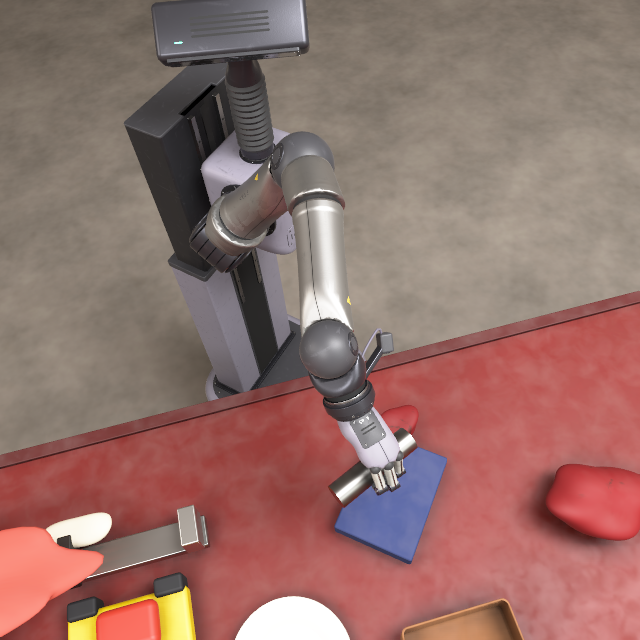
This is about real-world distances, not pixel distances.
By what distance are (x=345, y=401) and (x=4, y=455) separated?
0.71 metres

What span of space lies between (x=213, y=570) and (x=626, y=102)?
9.455 ft

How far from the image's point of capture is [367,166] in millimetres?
2711

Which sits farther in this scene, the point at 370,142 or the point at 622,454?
the point at 370,142

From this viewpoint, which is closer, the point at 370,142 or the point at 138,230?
the point at 138,230

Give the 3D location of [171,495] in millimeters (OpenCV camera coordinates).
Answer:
(-252, 298, 1021)

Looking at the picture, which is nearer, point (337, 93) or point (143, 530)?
point (143, 530)

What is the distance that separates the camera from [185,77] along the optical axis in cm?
112.3

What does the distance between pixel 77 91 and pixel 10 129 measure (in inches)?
15.77

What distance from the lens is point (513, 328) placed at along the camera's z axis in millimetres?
1162

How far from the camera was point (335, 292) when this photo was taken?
2.367 ft

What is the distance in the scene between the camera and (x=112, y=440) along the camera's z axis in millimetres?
1085

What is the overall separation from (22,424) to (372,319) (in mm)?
1287

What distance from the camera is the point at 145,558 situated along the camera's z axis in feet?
3.11

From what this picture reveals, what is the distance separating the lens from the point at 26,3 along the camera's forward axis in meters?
3.73

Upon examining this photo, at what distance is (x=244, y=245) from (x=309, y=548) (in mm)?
506

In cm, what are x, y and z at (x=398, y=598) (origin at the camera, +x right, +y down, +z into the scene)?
(11.9, 42.1, 90.9)

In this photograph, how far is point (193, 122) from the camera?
42.47 inches

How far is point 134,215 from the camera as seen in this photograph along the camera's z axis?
2624 millimetres

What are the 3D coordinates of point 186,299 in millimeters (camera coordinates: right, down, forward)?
(-328, -50, 1475)

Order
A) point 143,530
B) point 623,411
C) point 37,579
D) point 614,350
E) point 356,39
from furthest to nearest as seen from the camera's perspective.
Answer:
point 356,39 > point 614,350 > point 623,411 > point 143,530 > point 37,579

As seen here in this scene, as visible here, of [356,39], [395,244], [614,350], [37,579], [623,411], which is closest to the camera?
[37,579]

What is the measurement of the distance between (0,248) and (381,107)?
1.86 m
